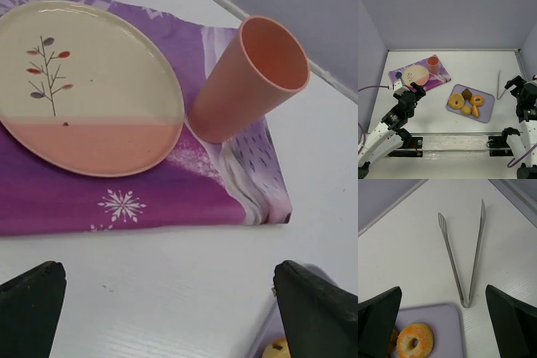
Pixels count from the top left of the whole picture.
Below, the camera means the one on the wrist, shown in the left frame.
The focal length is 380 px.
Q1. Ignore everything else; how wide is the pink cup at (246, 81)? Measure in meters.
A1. About 0.075 meters

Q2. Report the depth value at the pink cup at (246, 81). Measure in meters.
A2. About 0.358 meters

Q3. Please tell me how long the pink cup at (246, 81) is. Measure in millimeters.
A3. About 138 millimeters

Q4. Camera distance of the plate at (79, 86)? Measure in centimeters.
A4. About 38.9 centimeters

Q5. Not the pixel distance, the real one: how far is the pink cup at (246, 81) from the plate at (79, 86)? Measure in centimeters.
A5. About 16.8 centimeters

